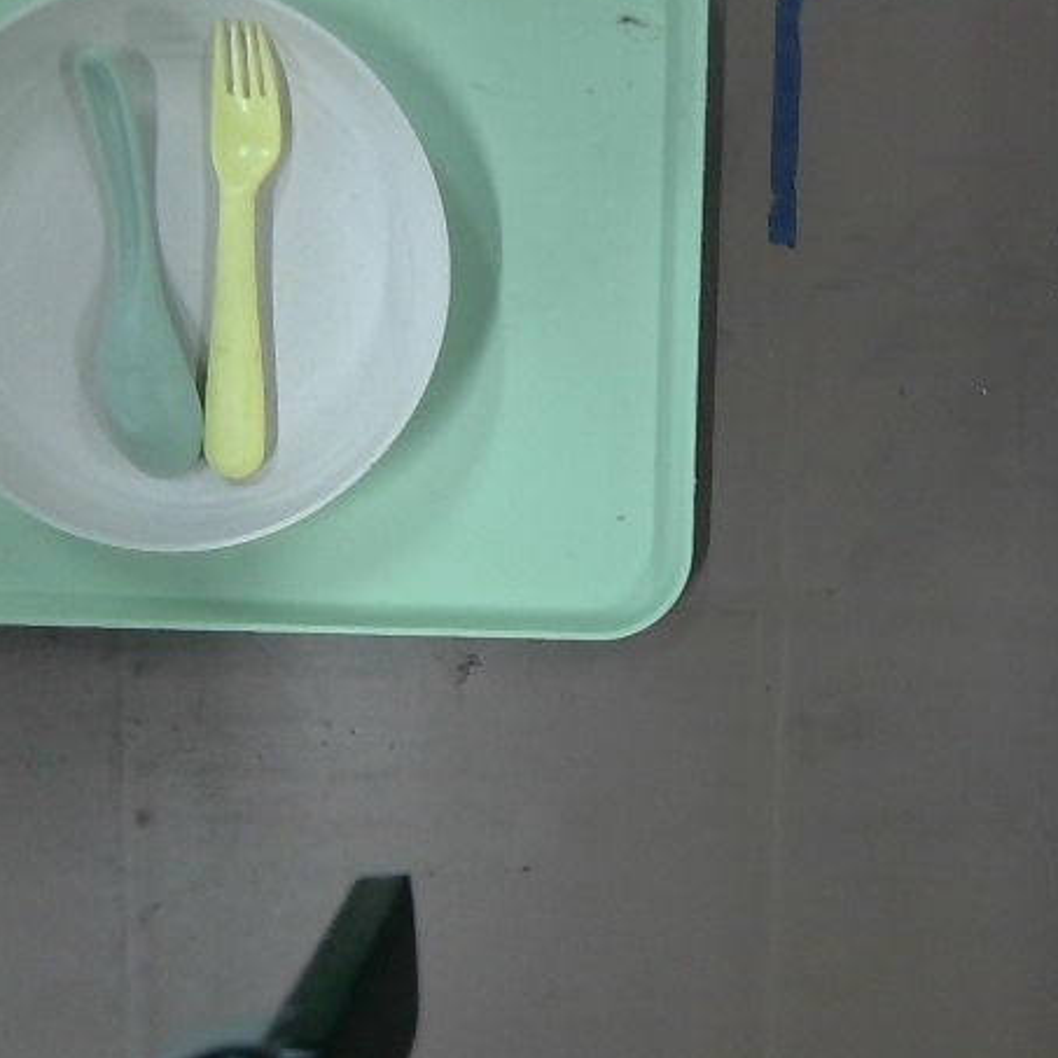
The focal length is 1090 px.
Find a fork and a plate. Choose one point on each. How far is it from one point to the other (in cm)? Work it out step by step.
Fork: at (246, 134), depth ≈ 38.8 cm
Plate: at (8, 244), depth ≈ 39.7 cm
Gap across the image ≈ 9.8 cm
Depth gap = 39.7 - 38.8 = 0.9 cm
Distance = √(gap across the image² + depth gap²) = √(9.8² + 0.9²) = 9.8 cm
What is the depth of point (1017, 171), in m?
0.405
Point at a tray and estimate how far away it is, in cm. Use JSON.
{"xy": [526, 507], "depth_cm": 41.2}
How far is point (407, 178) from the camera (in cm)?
39.1
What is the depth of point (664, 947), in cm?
42.9
